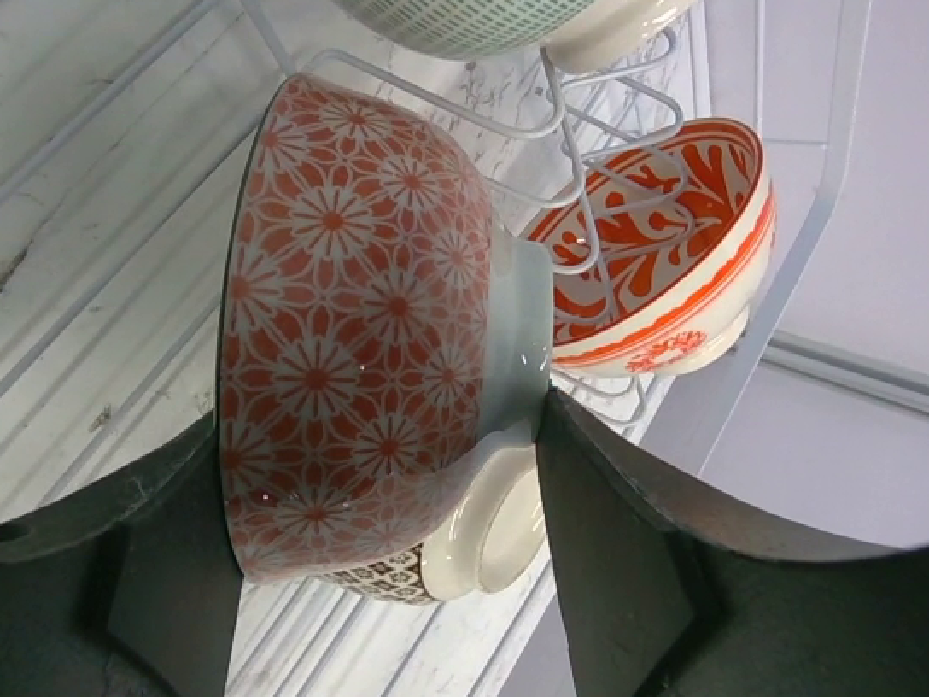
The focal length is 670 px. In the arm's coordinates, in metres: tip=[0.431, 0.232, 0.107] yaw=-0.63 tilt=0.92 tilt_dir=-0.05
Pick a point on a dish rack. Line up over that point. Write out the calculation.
Dish rack: at (311, 612)
Spot straight below the gripper: (176, 299)
Offset right in the image ≈ 0.046 m
Offset up in the image ≈ -0.173 m
Image right, in the arm's axes = (cos(yaw), sin(yaw)) = (cos(-0.63), sin(-0.63)) = (0.808, -0.589)
Image up, in the arm's axes = (-sin(yaw), cos(yaw)) = (0.589, 0.808)
Move = offset right * image right + offset up * image up = 0.046 * (0.808, -0.589) + (-0.173) * (0.589, 0.808) = (-0.065, -0.167) m
Target = tip + move = (0.431, 0.232) + (-0.065, -0.167) = (0.366, 0.065) m
Distance to move = sqrt((-0.065)^2 + (-0.167)^2) = 0.179 m
Lined up before the move (within 0.02 m)? 0.179 >= 0.02, so no
